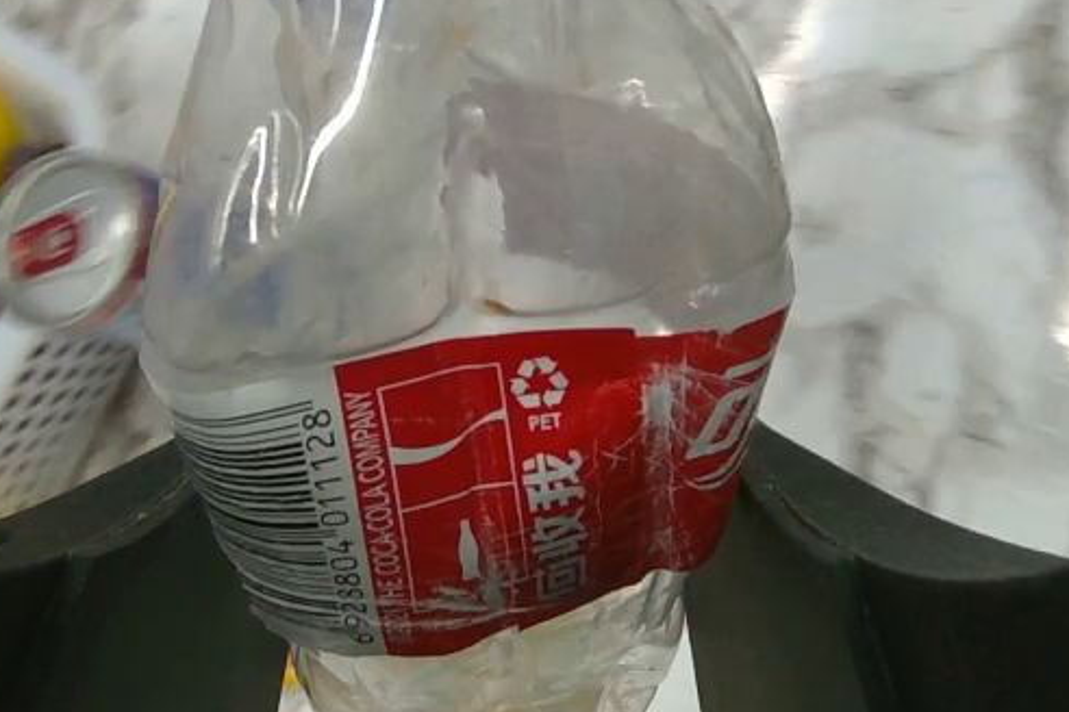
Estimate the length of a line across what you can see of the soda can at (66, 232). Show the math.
Actual size: about 5.1 cm
Edges: (54, 329), (78, 150)
Size in pixels = sqrt((78 - 54)^2 + (329 - 150)^2) = 181 px
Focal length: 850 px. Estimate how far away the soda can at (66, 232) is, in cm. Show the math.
Distance from the camera = focal length * actual size / size in pixels = 850 * 5.1 / 181 = 24.0 cm
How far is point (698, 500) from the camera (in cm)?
8.3
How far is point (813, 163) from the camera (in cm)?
31.1
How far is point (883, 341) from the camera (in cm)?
29.3
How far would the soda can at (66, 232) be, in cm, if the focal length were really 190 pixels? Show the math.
Distance from the camera = focal length * actual size / size in pixels = 190 * 5.1 / 181 = 5.4 cm
